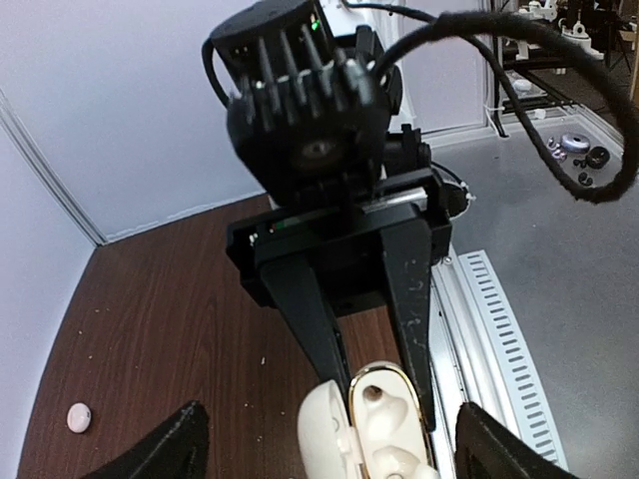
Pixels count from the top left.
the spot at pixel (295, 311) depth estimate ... 4.8 inches
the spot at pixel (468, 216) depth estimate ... 18.8 inches
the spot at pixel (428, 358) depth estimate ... 4.5 inches
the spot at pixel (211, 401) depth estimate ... 15.0 inches
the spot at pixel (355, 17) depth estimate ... 9.8 inches
